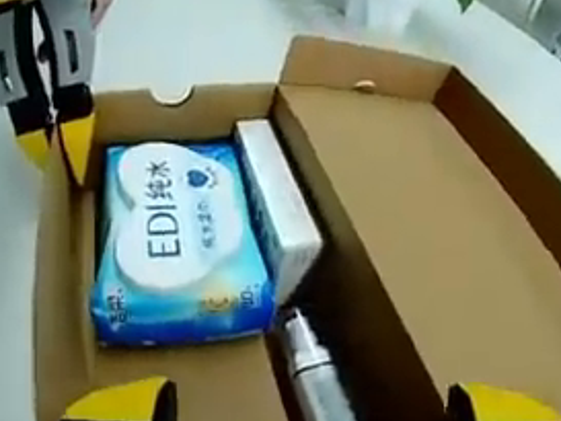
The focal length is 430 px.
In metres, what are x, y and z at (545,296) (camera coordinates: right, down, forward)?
(0.158, 0.053, 0.221)

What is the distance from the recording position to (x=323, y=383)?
215 mm

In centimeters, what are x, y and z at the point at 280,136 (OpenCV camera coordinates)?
(0.0, -5.2, 30.1)

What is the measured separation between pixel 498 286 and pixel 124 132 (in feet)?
0.84

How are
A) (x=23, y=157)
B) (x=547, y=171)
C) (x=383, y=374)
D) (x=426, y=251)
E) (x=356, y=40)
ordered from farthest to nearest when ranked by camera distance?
(x=356, y=40)
(x=23, y=157)
(x=547, y=171)
(x=426, y=251)
(x=383, y=374)

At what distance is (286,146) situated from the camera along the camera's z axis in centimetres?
28.9

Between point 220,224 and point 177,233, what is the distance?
25 millimetres

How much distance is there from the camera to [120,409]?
96mm

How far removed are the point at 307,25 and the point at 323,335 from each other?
0.53 metres

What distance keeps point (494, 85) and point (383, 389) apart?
1.959 feet

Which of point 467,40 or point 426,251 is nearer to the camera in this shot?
point 426,251

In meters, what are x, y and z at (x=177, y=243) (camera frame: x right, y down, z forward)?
(-0.054, 0.018, 0.226)

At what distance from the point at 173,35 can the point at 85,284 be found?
395mm

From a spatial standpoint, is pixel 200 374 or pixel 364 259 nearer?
pixel 364 259

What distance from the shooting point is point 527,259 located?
24.0 cm

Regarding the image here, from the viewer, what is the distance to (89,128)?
0.809 ft

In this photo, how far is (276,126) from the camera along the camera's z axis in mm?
305

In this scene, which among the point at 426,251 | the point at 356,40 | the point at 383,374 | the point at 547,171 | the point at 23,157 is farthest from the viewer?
the point at 356,40

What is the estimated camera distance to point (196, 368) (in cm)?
24.1

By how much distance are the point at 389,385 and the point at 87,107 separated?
0.744 ft

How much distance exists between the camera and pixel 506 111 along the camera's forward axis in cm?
56.0

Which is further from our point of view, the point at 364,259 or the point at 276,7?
the point at 276,7

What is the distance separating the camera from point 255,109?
12.09 inches
